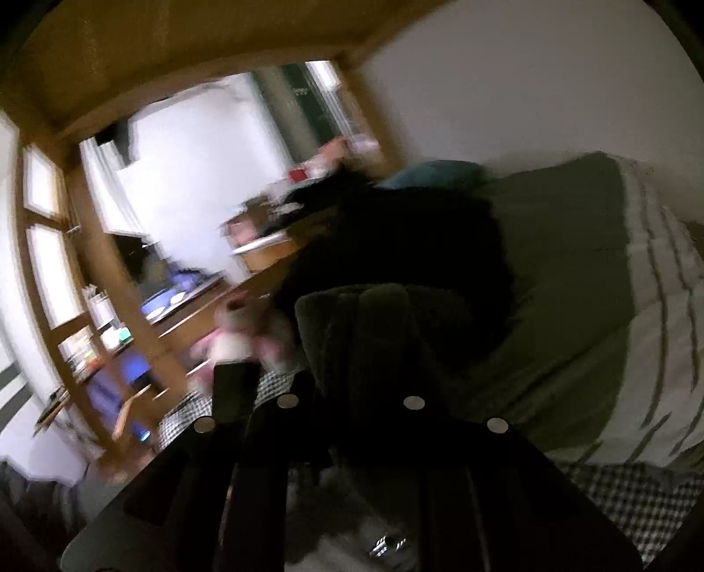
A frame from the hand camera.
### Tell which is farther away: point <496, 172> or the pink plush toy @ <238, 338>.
point <496, 172>

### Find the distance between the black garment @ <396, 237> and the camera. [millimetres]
410 millimetres

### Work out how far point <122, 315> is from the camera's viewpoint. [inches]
21.4 inches

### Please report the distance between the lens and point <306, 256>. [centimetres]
46.1 centimetres

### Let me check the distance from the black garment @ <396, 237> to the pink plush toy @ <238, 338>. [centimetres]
46.8 centimetres

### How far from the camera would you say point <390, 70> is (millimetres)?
757 millimetres

